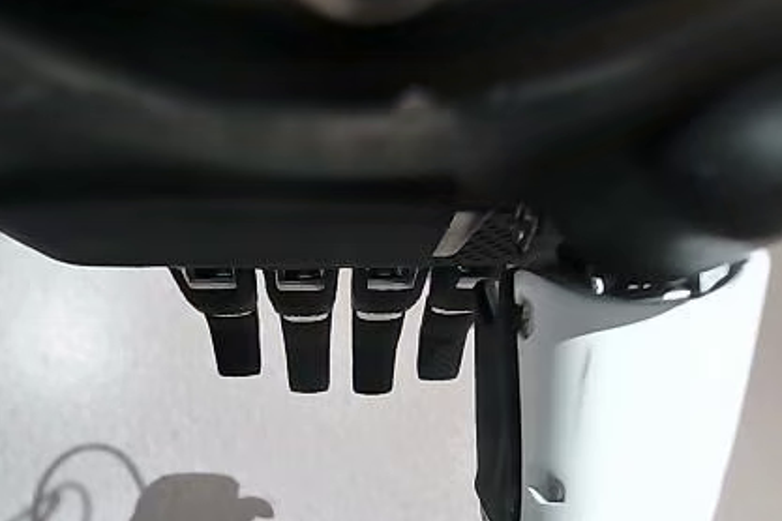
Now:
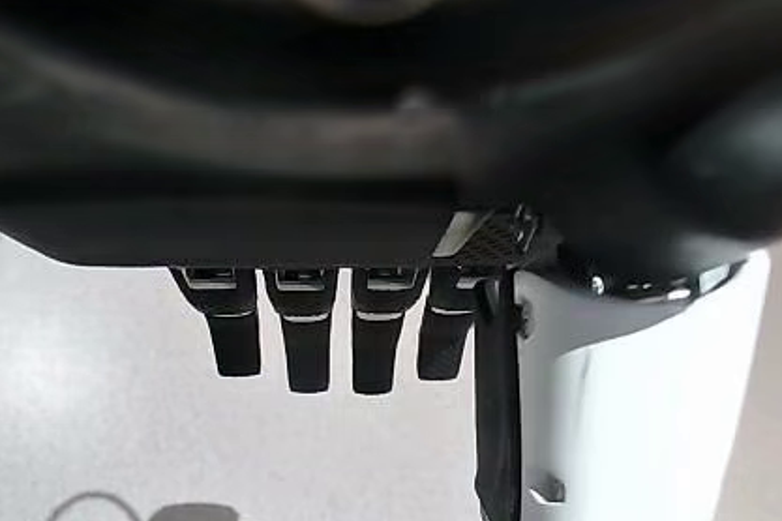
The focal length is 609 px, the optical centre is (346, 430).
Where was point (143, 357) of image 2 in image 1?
[145, 349]
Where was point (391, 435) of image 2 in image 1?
[400, 469]
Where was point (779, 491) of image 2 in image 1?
out of view
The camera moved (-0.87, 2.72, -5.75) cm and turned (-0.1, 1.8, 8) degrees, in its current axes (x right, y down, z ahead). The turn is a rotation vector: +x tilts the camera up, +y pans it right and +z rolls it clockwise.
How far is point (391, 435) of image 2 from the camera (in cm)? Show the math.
In image 1: (400, 469)
Lens distortion: small
Without the rotation = (400, 469) rotated by (0.1, -1.8, -8) degrees = (386, 461)
Shift in y = 461 - 435 = 26 px
Pixels from centre = 461 - 430 = 31 px
Depth = (focal length × move down - pixels from centre × move ahead) / shift = (609 × 2.72 - 31 × (-5.75)) / 26 = (1656.48 - (-178.25)) / 26 = 1834.73 / 26 = 70.6 cm
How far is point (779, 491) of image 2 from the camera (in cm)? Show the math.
In image 1: out of view, so can't triangulate
Depth by eye ≈ 85.6 cm
